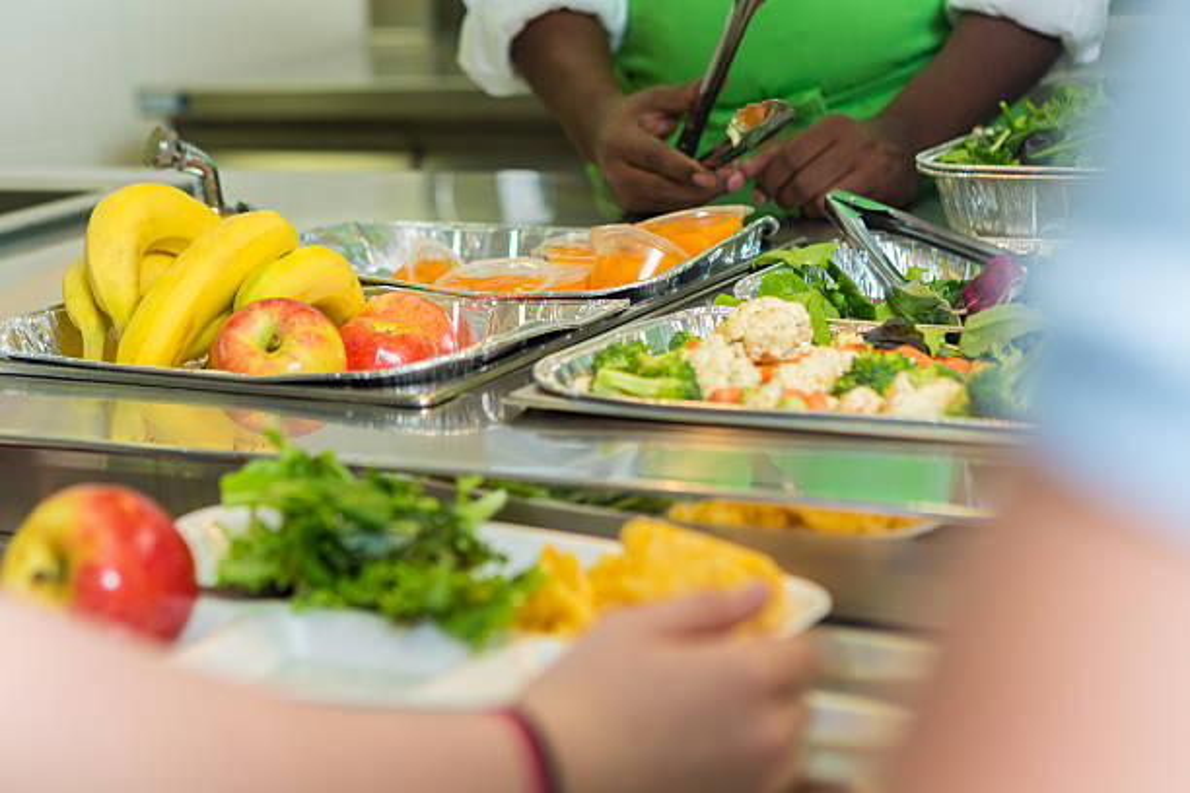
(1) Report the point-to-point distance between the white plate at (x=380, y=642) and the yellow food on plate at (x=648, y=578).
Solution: 0.107 m.
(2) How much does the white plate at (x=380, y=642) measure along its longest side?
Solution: 0.247 m.
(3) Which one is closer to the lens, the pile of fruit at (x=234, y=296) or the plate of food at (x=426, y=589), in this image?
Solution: The plate of food.
